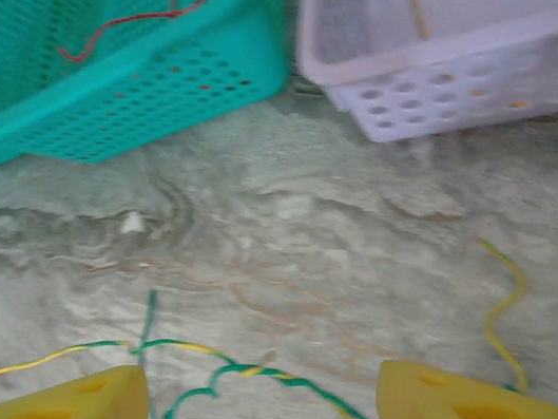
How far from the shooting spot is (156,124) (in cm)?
29.0

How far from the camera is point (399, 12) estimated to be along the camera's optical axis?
261mm

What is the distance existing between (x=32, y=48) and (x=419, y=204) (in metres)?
0.338

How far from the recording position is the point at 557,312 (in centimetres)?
17.8

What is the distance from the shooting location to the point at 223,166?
0.287m

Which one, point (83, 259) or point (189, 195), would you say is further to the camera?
point (83, 259)

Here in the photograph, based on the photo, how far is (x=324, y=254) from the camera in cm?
23.3

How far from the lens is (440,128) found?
217mm

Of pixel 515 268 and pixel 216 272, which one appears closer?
pixel 515 268

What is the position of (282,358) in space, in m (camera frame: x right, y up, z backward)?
(0.002, -0.082, -0.223)

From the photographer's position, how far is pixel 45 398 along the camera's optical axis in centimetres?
7.1

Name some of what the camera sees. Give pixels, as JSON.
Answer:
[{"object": "green-yellow cable", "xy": [244, 368]}]

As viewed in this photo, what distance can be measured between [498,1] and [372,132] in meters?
0.101

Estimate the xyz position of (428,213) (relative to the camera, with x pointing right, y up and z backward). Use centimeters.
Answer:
(7.7, -0.2, -21.6)

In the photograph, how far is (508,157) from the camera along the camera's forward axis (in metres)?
0.208

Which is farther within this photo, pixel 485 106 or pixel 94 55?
pixel 94 55

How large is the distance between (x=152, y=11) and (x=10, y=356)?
32.6 cm
